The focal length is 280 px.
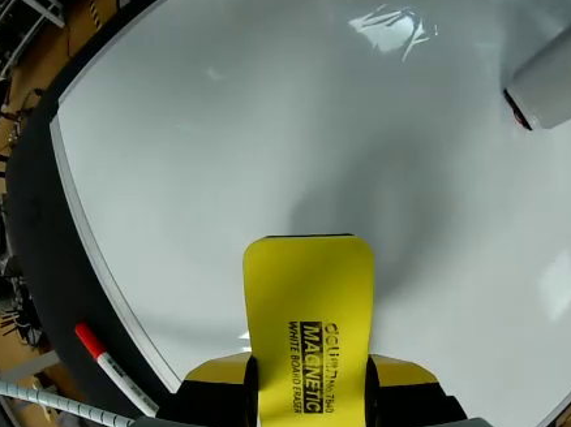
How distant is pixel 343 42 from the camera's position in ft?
0.550

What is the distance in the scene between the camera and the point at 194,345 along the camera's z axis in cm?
16.9

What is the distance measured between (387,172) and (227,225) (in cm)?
10.4

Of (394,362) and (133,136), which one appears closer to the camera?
(394,362)

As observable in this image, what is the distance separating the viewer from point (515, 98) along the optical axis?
0.143 meters

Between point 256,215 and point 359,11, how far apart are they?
17.7 centimetres

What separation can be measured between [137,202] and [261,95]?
11.6cm

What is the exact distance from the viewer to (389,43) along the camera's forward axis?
16.2 centimetres

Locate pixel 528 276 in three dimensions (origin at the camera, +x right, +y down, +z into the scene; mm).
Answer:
(170, 40, 133)

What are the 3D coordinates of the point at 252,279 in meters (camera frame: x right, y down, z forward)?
(-0.012, 0.022, 0.092)

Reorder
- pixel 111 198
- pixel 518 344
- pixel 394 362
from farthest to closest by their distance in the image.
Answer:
pixel 111 198
pixel 518 344
pixel 394 362

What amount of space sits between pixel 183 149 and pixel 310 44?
116 mm

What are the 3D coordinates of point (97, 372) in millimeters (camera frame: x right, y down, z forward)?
(-193, 149, 190)

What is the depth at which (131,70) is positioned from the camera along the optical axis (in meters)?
0.199

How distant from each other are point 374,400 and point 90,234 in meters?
0.234

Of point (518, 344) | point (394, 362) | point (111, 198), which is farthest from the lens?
point (111, 198)

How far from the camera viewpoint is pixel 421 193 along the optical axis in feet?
0.499

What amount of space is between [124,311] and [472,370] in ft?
0.869

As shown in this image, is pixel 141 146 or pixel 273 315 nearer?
pixel 273 315

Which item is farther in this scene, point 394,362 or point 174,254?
point 174,254

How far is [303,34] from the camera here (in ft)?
0.567

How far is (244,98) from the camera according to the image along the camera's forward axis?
0.575 feet

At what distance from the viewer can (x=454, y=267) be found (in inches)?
5.71
